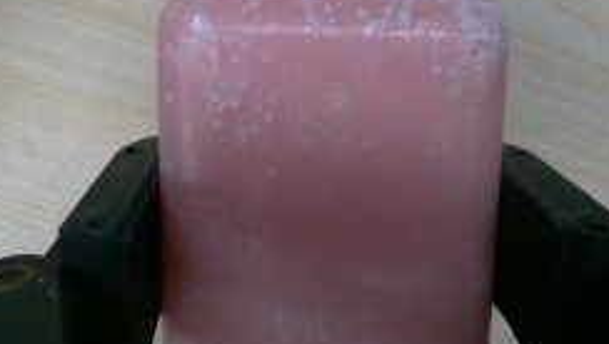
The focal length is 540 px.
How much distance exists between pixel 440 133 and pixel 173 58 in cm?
3.8

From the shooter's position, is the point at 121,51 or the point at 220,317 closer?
the point at 220,317

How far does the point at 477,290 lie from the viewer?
8.1 centimetres

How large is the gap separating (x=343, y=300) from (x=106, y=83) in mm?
94

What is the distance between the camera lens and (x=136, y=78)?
0.14 meters

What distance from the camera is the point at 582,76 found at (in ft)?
0.44

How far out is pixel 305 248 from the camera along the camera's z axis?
0.259 ft

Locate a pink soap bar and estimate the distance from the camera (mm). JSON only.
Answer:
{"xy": [333, 218], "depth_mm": 78}

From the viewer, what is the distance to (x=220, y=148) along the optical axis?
7.6cm

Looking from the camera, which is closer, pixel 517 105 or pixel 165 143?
pixel 165 143

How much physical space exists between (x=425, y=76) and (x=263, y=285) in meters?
0.04

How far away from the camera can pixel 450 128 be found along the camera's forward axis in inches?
2.96

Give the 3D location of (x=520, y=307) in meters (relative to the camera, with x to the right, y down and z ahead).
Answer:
(0.031, 0.020, 0.082)

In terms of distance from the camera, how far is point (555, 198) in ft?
0.26

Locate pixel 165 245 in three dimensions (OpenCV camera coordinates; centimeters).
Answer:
(-2.1, 1.1, 8.2)

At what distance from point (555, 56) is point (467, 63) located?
0.244 ft

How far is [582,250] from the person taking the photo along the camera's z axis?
71mm
